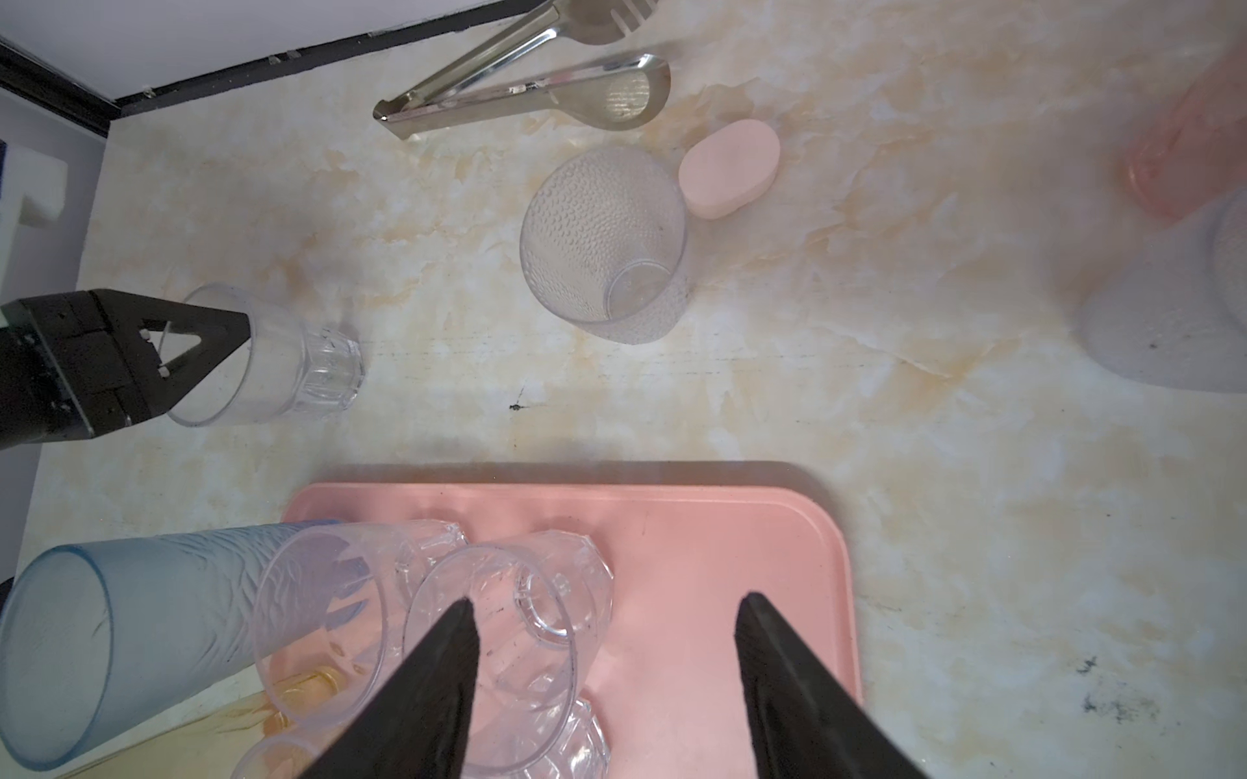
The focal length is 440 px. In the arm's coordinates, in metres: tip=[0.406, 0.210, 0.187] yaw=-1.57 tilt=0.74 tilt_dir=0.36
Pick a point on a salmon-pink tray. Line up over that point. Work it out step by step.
Salmon-pink tray: pixel (695, 544)
Going straight down, the gripper lands at: (691, 526)
Gap right in the image ~ 0.002 m
Gap up in the image ~ -0.009 m
Image right, in the arm's axes = (cos(yaw), sin(yaw)) = (cos(-1.57), sin(-1.57)) = (0.001, -1.000)
Image up, in the arm's axes = (-sin(yaw), cos(yaw)) = (1.000, 0.001)
Move = gap right * image right + gap up * image up = 0.002 * (0.001, -1.000) + (-0.009) * (1.000, 0.001) = (-0.009, -0.002) m
Goal = tip + move = (0.406, 0.210) + (-0.009, -0.002) = (0.397, 0.208) m
Distance to move = sqrt((-0.009)**2 + (-0.002)**2) = 0.009 m
Lined up before the move (within 0.02 m)? 0.009 < 0.02, so yes
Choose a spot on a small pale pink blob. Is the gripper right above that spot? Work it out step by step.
Small pale pink blob: pixel (729, 166)
Going straight down, the gripper lands at: (691, 526)
Gap right in the image ~ 0.035 m
Gap up in the image ~ 0.191 m
Image right, in the arm's axes = (cos(yaw), sin(yaw)) = (cos(-1.57), sin(-1.57)) = (0.001, -1.000)
Image up, in the arm's axes = (-sin(yaw), cos(yaw)) = (1.000, 0.001)
Move = gap right * image right + gap up * image up = 0.035 * (0.001, -1.000) + 0.191 * (1.000, 0.001) = (0.191, -0.035) m
Goal = tip + move = (0.406, 0.210) + (0.191, -0.035) = (0.597, 0.175) m
Distance to move = sqrt(0.191**2 + (-0.035)**2) = 0.194 m
Lined up (within 0.02 m)? 0.194 >= 0.02, so no
